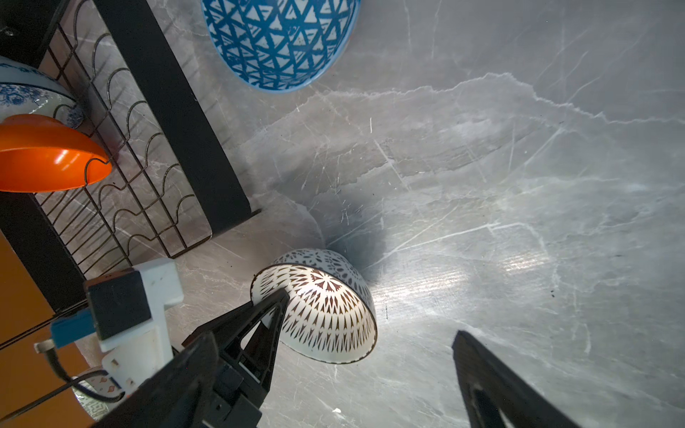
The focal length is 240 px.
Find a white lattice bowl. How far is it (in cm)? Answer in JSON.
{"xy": [329, 329], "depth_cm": 24.3}
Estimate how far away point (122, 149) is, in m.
0.320
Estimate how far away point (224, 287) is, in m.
0.329
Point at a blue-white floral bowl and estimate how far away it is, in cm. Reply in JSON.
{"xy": [279, 40], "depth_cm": 19.9}
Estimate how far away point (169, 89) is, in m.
0.208
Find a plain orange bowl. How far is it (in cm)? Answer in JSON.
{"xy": [53, 143], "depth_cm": 24.9}
